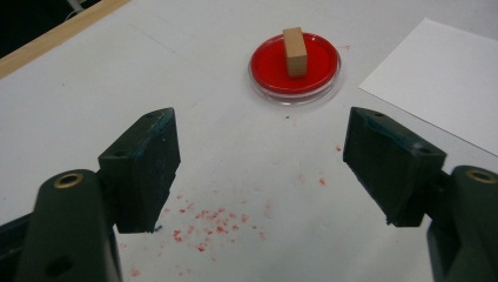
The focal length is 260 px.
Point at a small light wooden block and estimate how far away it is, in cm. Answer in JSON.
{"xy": [296, 55], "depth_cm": 19.4}
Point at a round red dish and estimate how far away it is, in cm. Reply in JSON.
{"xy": [267, 66], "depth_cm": 22.6}
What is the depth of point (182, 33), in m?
0.297
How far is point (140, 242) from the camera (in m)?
0.172
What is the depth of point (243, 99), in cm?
22.7
